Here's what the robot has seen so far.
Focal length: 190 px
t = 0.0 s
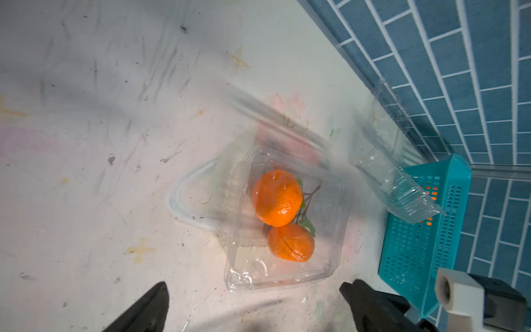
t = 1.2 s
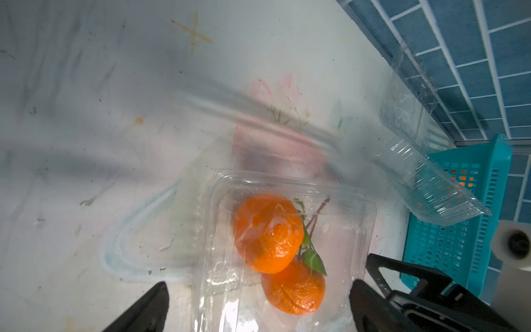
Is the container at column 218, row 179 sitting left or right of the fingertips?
Left.
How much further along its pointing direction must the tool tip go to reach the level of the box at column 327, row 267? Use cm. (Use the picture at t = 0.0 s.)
19.0 cm.
